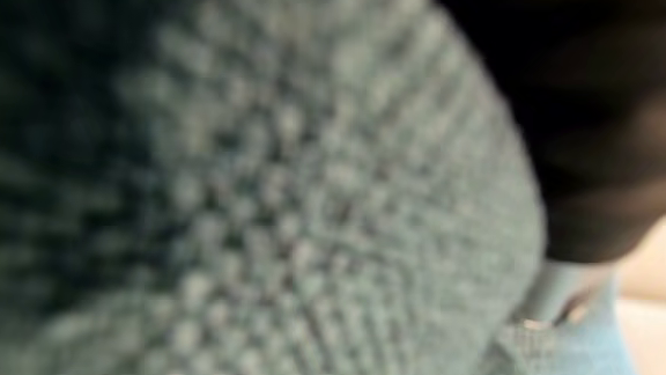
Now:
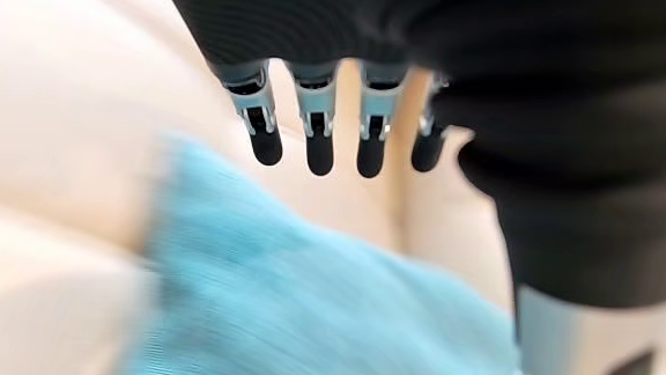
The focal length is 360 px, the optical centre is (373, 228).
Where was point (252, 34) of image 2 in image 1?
moved
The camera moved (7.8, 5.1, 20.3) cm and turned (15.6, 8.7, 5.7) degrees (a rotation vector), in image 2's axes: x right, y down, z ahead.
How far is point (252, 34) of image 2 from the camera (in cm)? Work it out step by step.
Match in image 1: it moved, so can't triangulate
Depth ≈ 8.4 cm
